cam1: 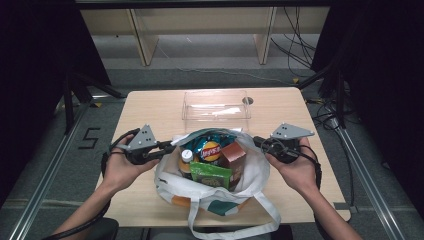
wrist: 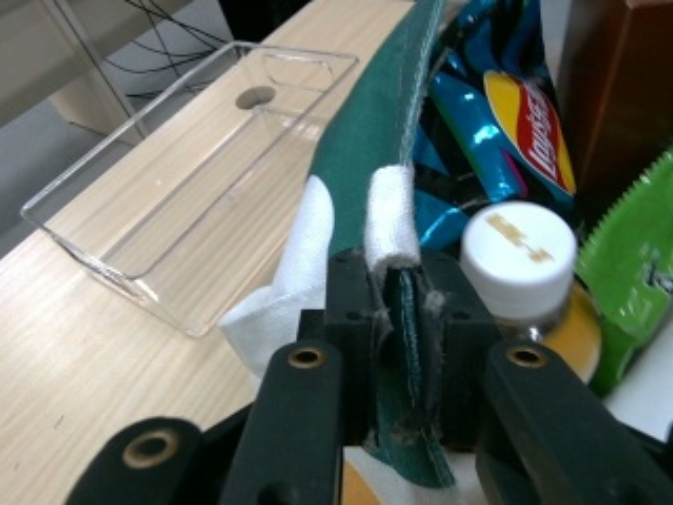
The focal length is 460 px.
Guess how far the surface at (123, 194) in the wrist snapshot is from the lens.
About 0.467 metres.
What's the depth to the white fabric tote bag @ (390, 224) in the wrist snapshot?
About 0.098 metres.
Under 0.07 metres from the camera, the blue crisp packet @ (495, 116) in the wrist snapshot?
No.
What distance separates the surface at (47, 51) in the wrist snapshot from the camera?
About 1.381 metres.
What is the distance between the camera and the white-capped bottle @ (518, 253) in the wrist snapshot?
About 0.124 metres.
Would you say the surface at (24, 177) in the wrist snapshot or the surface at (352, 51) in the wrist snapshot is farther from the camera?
The surface at (24, 177) in the wrist snapshot.
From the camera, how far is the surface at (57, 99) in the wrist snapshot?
About 1.855 metres.
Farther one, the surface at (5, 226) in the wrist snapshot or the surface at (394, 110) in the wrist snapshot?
The surface at (5, 226) in the wrist snapshot.
